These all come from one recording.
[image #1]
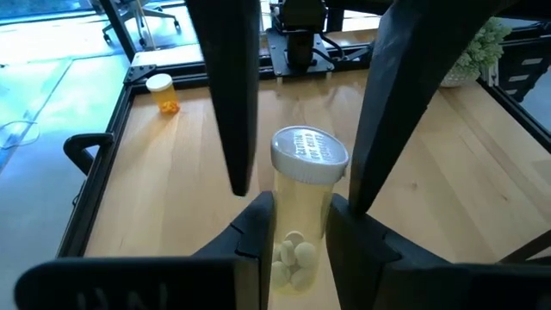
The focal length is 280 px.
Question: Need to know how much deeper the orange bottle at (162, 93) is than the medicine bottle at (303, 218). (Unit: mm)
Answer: 415 millimetres

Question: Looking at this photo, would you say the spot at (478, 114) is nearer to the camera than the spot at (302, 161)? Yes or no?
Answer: No

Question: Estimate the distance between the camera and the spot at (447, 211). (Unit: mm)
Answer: 387 millimetres

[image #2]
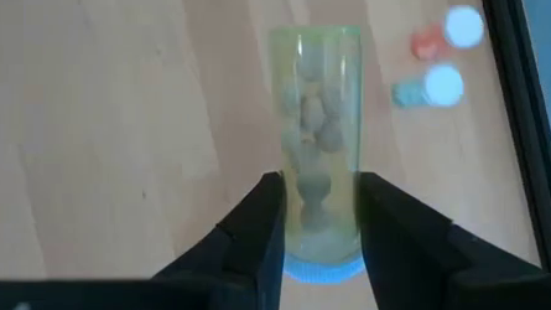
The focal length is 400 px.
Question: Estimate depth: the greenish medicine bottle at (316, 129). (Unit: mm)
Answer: 100 millimetres

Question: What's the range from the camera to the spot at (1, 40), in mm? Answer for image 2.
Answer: 282 millimetres

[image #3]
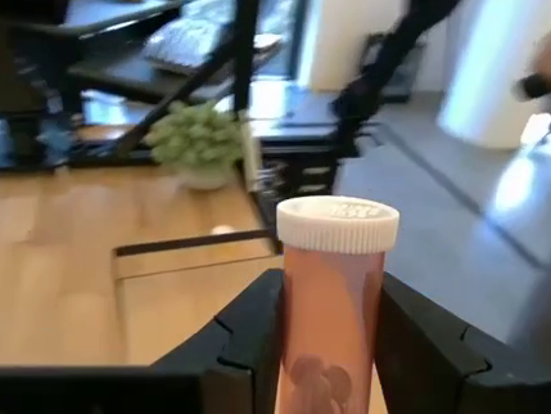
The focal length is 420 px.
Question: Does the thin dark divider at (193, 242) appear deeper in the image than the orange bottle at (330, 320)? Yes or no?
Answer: Yes

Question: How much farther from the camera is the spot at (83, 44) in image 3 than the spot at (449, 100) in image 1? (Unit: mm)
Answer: 492 millimetres

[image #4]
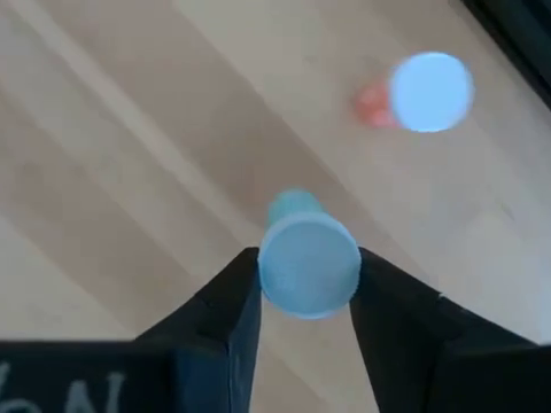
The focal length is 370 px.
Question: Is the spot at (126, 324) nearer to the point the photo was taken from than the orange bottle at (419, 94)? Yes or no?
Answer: No

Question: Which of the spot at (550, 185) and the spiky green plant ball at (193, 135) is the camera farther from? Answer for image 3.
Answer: The spot at (550, 185)

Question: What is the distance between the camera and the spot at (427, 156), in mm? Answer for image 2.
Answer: 308 millimetres

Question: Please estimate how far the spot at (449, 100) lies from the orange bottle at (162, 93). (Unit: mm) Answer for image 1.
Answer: 548 millimetres

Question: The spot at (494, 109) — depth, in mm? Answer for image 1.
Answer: 517 millimetres

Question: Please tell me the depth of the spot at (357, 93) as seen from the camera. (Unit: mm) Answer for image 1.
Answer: 557 millimetres

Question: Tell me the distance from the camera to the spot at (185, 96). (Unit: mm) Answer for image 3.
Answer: 738 millimetres

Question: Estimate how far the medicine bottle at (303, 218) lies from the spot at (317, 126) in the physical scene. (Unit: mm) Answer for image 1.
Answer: 421 millimetres

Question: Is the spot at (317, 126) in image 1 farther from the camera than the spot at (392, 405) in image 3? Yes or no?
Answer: Yes

